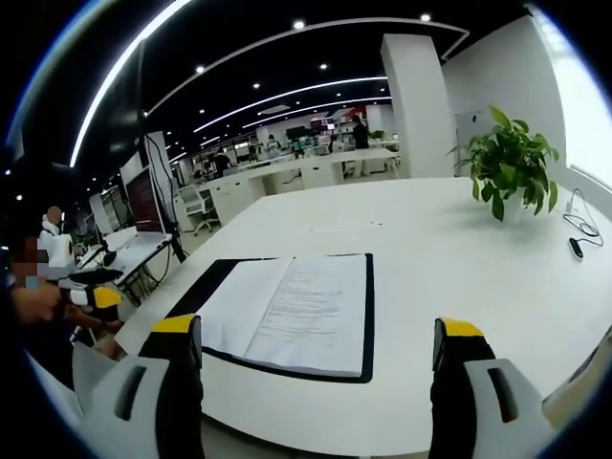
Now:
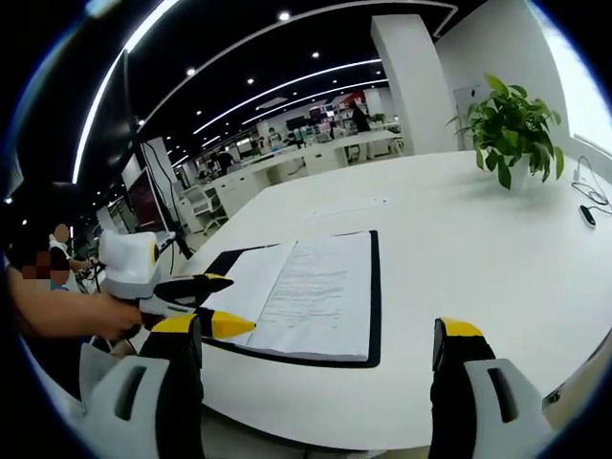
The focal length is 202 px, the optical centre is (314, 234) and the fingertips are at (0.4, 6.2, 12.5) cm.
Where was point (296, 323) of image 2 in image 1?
[293, 339]
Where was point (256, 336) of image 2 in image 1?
[254, 348]
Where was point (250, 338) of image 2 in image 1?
[247, 350]
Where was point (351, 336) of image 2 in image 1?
[345, 354]
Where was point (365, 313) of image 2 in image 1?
[359, 333]
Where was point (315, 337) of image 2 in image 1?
[311, 353]
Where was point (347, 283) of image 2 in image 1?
[343, 303]
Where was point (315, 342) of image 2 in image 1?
[311, 358]
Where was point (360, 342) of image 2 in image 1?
[354, 360]
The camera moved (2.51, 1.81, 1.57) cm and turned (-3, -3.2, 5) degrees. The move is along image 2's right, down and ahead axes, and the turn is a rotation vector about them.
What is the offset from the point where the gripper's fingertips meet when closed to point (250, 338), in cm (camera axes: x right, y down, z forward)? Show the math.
In image 1: (247, 350)
Lens distortion: large, but it has little effect on this depth
Corrected for the turn = (247, 350) rotated by (3, 3.2, -5) degrees = (270, 339)
Disparity in x = 270 - 250 = 20 px
Pixels from centre = 270 - 314 = -44 px
Depth = (focal length * move right - pixels from centre * move ahead) / disparity = (202 * 2.51 - (-44) * 1.57) / 20 = (507.02 - (-69.08)) / 20 = 576.1 / 20 = 28.8 cm
Right of the camera: about -10.5 cm
Down from the camera: about 17.2 cm
From the fingertips = (right, down, depth) - fingertips = (-10.5, 17.2, 28.8) - (0.4, 6.2, 12.5) = (-10.9, 11.0, 16.3) cm
Between the fingers? no
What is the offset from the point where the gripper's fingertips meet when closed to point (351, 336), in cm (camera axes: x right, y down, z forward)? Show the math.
In image 1: (345, 354)
Lens distortion: too large to triangulate
Estimated depth: about 24.1 cm
Right of the camera: about 5.0 cm
Down from the camera: about 13.6 cm
From the fingertips = (right, down, depth) - fingertips = (5.0, 13.6, 24.1) - (0.4, 6.2, 12.5) = (4.6, 7.4, 11.6) cm
Between the fingers? no
